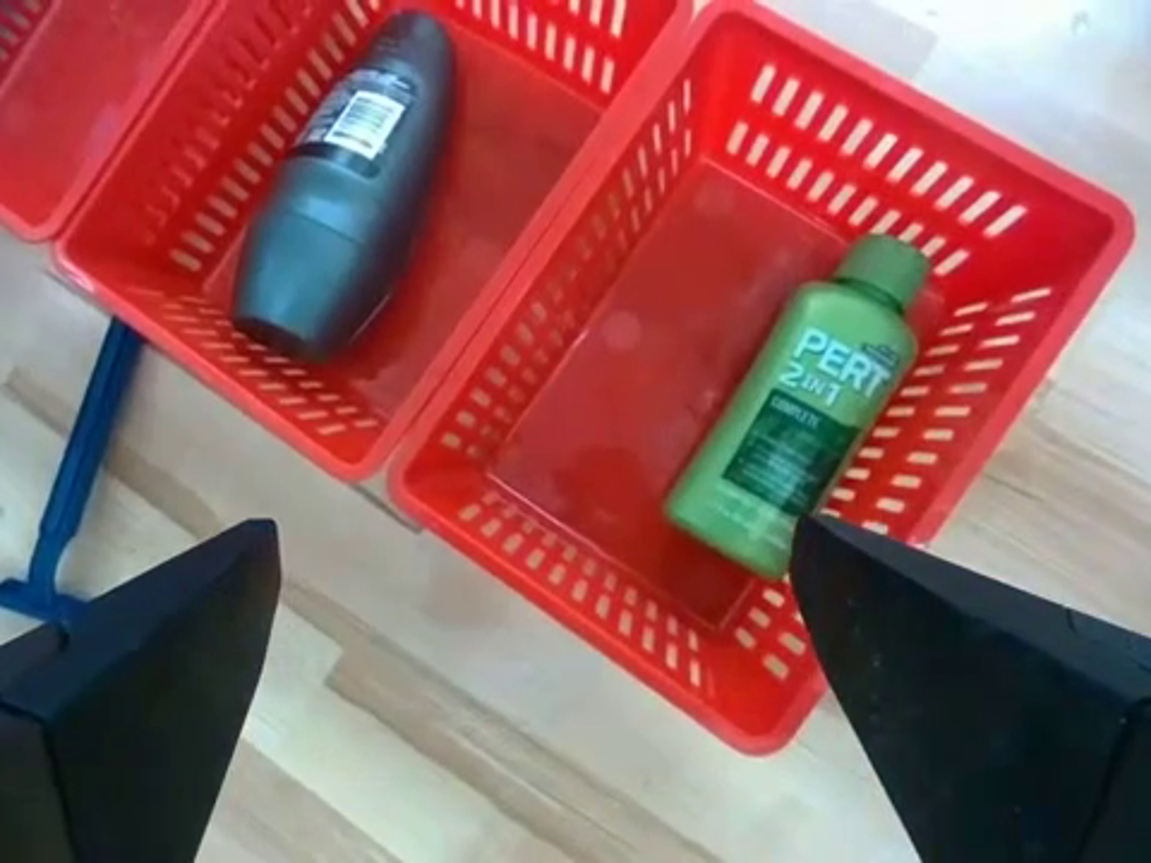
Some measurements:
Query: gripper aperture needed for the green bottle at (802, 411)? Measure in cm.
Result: 3.5 cm.
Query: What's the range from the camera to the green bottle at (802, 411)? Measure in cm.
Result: 20.8 cm.
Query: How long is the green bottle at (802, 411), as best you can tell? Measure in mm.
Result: 99 mm.
